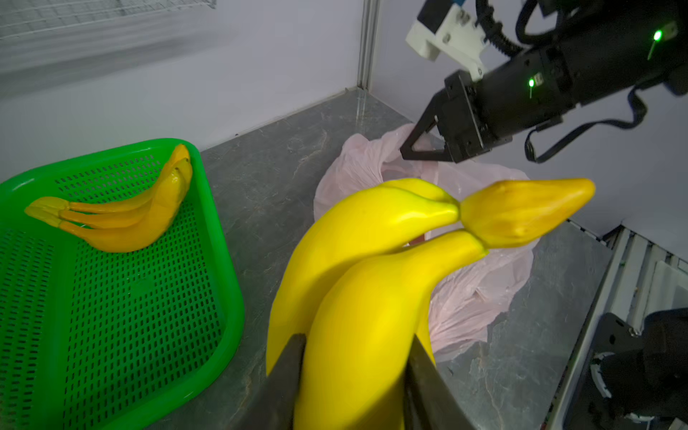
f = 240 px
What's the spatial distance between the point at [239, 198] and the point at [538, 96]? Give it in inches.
17.9 in
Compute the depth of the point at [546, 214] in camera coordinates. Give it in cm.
8.4 cm
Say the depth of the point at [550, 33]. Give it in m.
0.156 m
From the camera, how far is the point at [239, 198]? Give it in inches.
18.3 in
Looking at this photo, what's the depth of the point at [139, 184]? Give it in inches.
16.2 in
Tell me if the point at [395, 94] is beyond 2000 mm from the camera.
no
